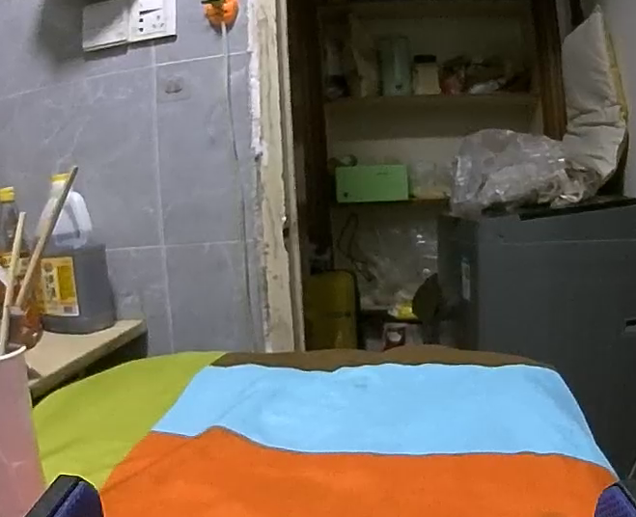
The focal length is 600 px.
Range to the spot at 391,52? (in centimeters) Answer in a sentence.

The camera sees the spot at 391,52 at a depth of 209.6cm.

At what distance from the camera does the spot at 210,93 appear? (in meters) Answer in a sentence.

In camera coordinates, the spot at 210,93 has a depth of 0.904m.

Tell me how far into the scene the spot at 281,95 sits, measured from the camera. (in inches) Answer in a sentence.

The range from the camera to the spot at 281,95 is 36.1in.

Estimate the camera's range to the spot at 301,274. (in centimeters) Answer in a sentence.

Seen from the camera, the spot at 301,274 lies at a depth of 102.7cm.

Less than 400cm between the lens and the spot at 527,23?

Yes.

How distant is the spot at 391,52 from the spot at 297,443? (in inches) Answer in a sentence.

The real-world distance between the spot at 297,443 and the spot at 391,52 is approximately 75.3in.

